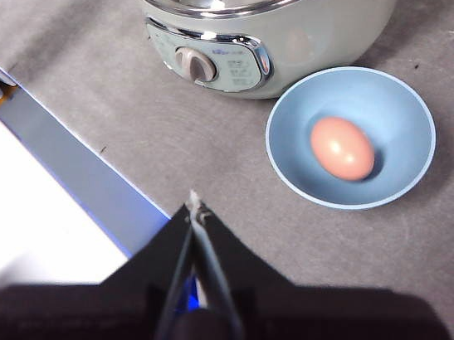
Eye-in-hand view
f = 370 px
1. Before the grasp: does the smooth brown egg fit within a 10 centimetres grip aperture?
Yes.
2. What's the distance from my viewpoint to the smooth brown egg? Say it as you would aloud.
Thirty centimetres.
